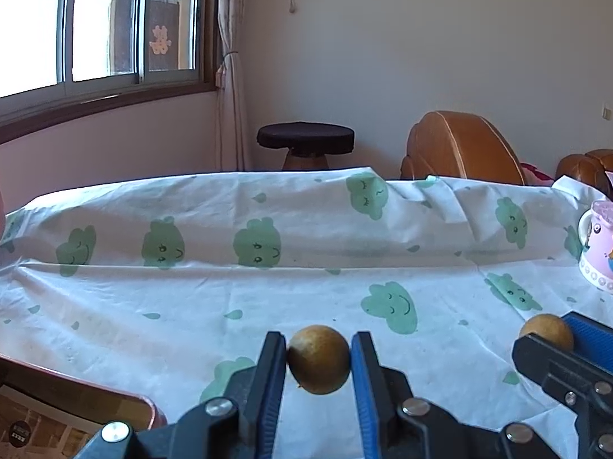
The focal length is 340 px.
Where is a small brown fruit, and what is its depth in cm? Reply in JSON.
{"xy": [319, 351], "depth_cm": 11.8}
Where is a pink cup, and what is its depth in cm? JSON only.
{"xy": [612, 253], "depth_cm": 27.4}
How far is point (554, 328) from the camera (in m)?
0.121
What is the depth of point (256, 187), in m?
0.334
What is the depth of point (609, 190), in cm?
164.4
